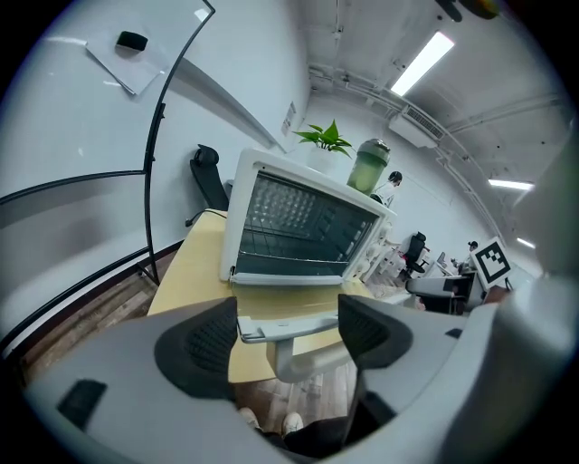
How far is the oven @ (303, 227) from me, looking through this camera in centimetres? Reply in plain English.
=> Roughly 55.7 cm.
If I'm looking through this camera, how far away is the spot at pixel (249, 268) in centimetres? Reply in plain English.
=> Somewhere near 28.1 cm.
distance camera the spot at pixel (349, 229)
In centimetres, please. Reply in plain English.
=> Around 40.0 cm.
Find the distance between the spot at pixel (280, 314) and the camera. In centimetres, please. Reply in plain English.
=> Roughly 25.6 cm from the viewpoint.
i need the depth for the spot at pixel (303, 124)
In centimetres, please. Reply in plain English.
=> Depth: 271.2 cm.
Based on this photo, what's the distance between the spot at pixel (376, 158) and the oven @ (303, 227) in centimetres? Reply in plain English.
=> ~36.1 cm
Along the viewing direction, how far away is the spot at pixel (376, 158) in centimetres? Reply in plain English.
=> Approximately 27.9 cm.
